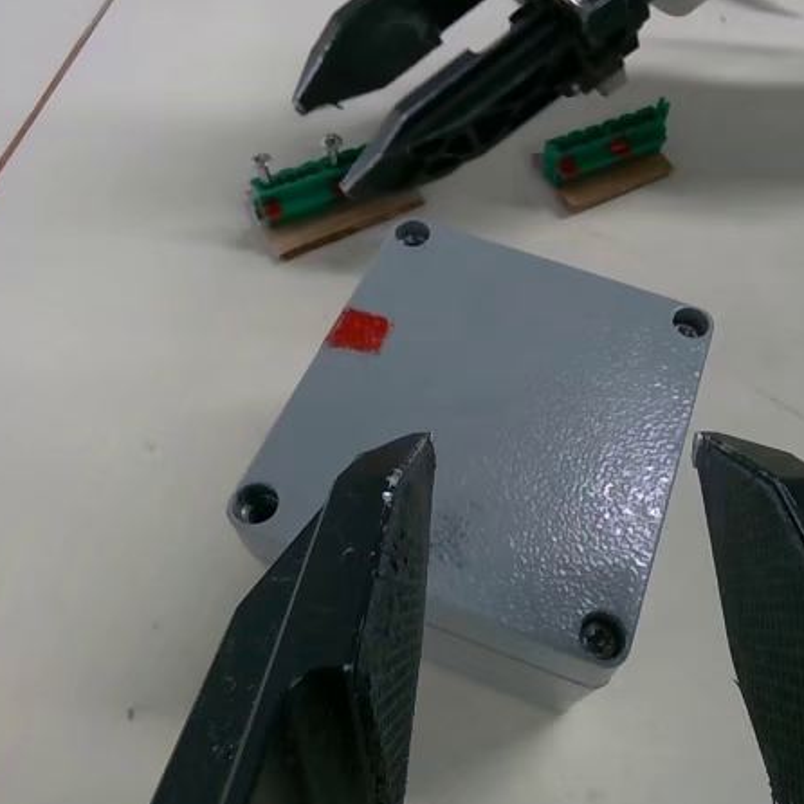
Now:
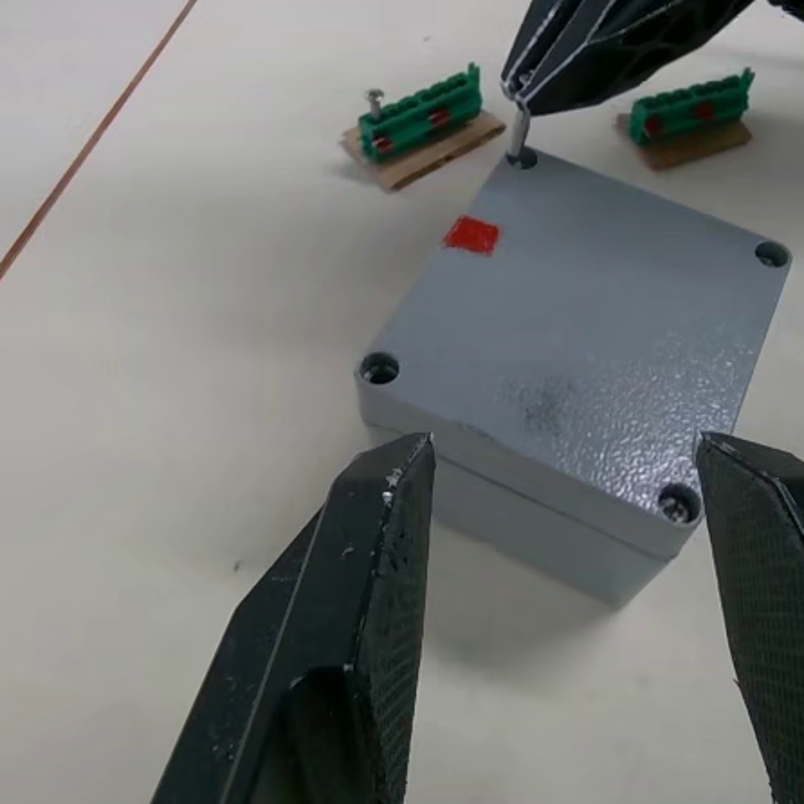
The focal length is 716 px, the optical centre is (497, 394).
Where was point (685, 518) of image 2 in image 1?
[613, 647]
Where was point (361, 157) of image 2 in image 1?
[256, 221]
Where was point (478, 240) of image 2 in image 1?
[365, 337]
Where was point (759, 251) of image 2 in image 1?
[678, 319]
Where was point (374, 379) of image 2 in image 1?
[251, 516]
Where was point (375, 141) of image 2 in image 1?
[263, 208]
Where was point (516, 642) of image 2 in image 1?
[452, 769]
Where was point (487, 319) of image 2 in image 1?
[378, 431]
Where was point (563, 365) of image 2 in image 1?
[465, 477]
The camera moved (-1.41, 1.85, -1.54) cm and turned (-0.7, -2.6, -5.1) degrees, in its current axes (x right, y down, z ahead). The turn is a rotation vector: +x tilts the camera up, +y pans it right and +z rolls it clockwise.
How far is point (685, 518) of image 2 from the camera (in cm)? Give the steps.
In image 1: (613, 647)
Lens distortion: small
With the camera's turn undone = (613, 647) rotated by (0.7, 2.6, 5.1) degrees = (623, 650)
Shift in y = 650 − 518 = 132 px
Pixels from centre = 650 − 394 = 256 px
Depth = (focal length × move down − pixels from centre × move ahead) / shift = (716 × 1.85 − 256 × (-1.54)) / 132 = (1324.6 − (-394.24)) / 132 = 1718.84 / 132 = 13.0 cm
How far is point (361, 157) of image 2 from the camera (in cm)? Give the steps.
In image 1: (256, 221)
Lens distortion: small
With the camera's turn undone = (256, 221) rotated by (0.7, 2.6, 5.1) degrees = (307, 195)
Shift in x = 307 − 361 = -54 px
Pixels from centre = 307 − 497 = -190 px
Depth = (focal length × move right − pixels from centre × move ahead) / shift = (716 × (-1.41) − (-190) × (-1.54)) / (-54) = (-1009.56 − 292.6) / (-54) = -1302.16 / (-54) = 24.1 cm
